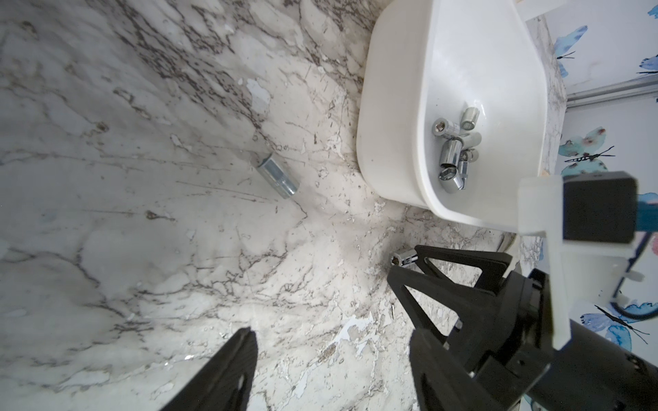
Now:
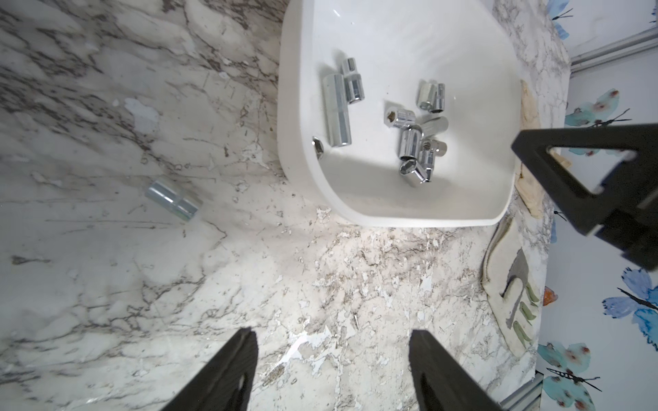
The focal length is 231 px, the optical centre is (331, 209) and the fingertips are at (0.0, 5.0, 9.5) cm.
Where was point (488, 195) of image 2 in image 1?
[511, 207]
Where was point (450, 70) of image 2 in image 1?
[487, 93]
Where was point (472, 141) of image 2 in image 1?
[497, 157]
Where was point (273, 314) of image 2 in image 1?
[333, 295]
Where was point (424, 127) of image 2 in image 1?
[464, 140]
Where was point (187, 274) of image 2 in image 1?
[274, 248]
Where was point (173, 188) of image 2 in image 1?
[278, 166]
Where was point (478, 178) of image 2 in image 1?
[501, 191]
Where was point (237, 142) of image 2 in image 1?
[324, 131]
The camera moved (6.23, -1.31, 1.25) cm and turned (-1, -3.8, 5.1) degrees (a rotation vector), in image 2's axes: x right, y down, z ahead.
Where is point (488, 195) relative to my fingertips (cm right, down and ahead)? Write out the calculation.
In image 1: (511, 207)
Lens distortion: small
With the camera's turn undone = (511, 207) rotated by (1, 3.8, -5.1) degrees = (536, 185)
Shift in x = 536 - 488 = 48 px
Pixels from centre = 536 - 331 = 205 px
Depth = (focal length * move right - pixels from centre * move ahead) / shift = (231 * 6.23 - 205 * 1.25) / 48 = (1439.13 - 256.25) / 48 = 1182.88 / 48 = 24.6 cm
Right of the camera = (x - centre x) * depth / focal length = (488 - 331) * 24.6 / 231 = 16.7 cm
Down from the camera = (y - centre y) * depth / focal length = (195 - 209) * 24.6 / 231 = -1.5 cm
Offset = (right, down, depth) - fingertips = (16.7, -1.5, 24.6) - (0.0, 5.0, 9.5) = (16.7, -6.5, 15.1) cm
Between the fingers? no
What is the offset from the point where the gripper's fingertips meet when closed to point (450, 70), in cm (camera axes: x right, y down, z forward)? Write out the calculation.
In image 1: (487, 93)
Lens distortion: small
With the camera's turn undone = (487, 93) rotated by (1, 3.8, -5.1) degrees = (500, 67)
Shift in x = 500 - 450 = 50 px
Pixels from centre = 500 - 331 = 169 px
Depth = (focal length * move right - pixels from centre * move ahead) / shift = (231 * 6.23 - 169 * 1.25) / 50 = (1439.13 - 211.25) / 50 = 1227.88 / 50 = 24.6 cm
Right of the camera: about 12.6 cm
Down from the camera: about -13.9 cm
Offset = (right, down, depth) - fingertips = (12.6, -13.9, 24.6) - (0.0, 5.0, 9.5) = (12.6, -18.9, 15.1) cm
Between the fingers? no
